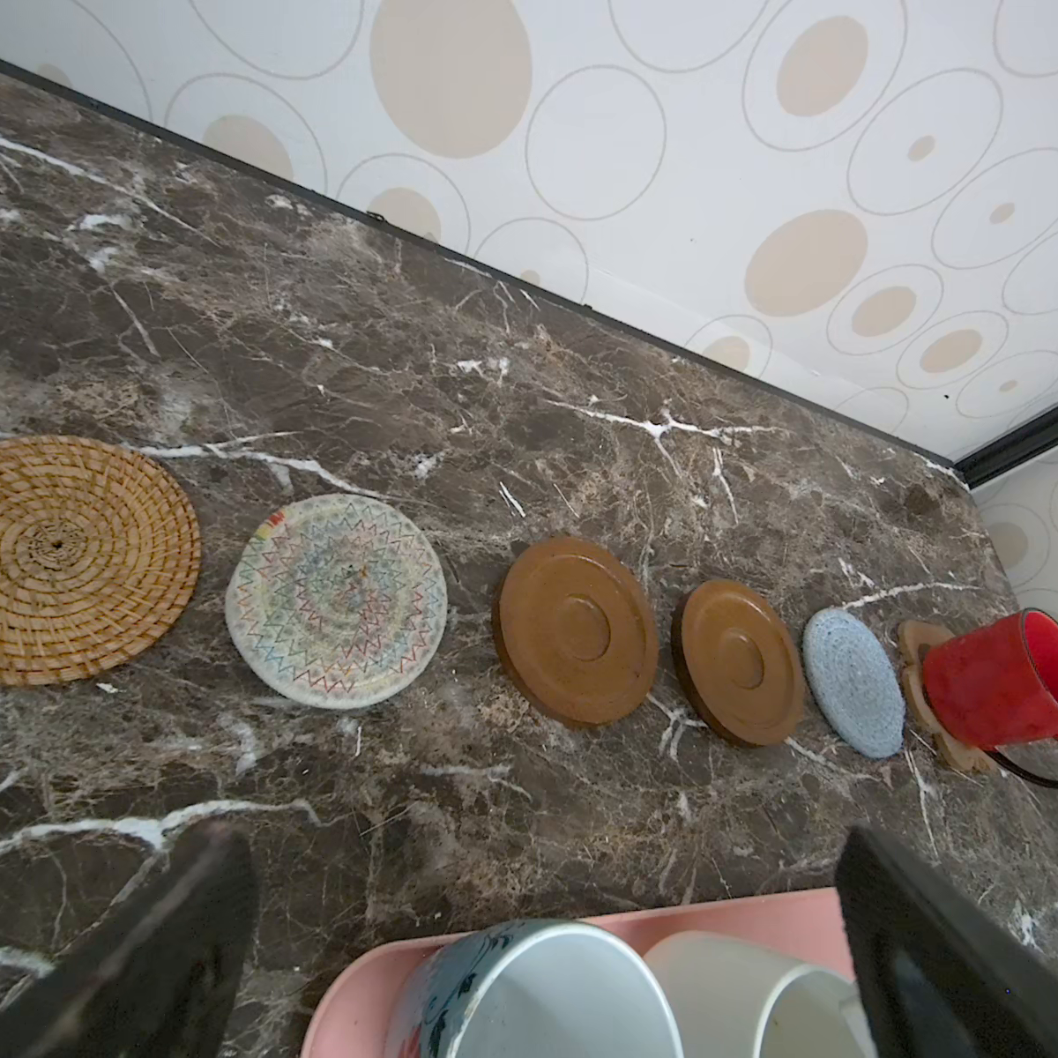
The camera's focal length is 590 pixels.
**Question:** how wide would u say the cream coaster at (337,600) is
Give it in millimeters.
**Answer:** around 103 millimeters

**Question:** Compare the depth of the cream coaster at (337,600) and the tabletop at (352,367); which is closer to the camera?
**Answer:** the cream coaster

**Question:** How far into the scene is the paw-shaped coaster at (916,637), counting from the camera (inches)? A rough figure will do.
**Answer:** around 21 inches

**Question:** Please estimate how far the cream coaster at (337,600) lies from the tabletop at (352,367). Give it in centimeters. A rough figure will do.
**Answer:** around 15 centimeters

